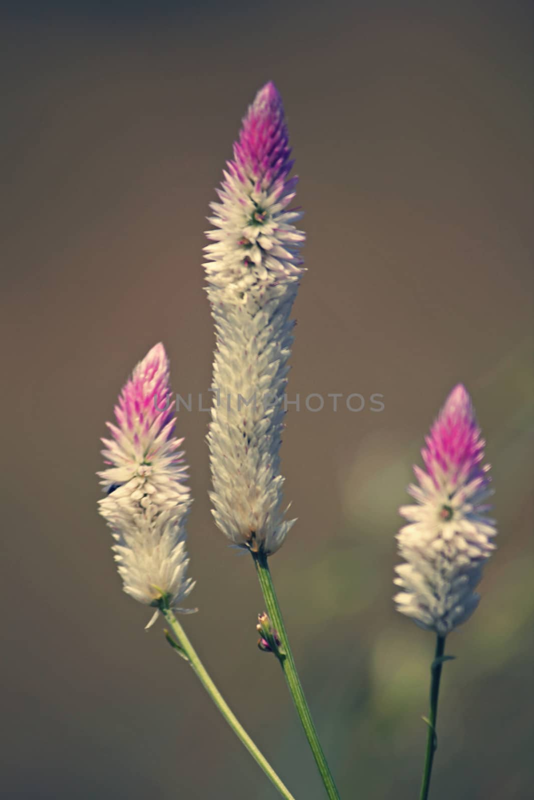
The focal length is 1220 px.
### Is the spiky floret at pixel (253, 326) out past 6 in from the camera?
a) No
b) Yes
b

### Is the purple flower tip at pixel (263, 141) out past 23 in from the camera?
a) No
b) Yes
a

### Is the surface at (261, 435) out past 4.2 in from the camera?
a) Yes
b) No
a

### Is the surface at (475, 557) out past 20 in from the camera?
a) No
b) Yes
a

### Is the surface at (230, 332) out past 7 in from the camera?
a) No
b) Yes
b

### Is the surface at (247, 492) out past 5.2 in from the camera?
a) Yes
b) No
a

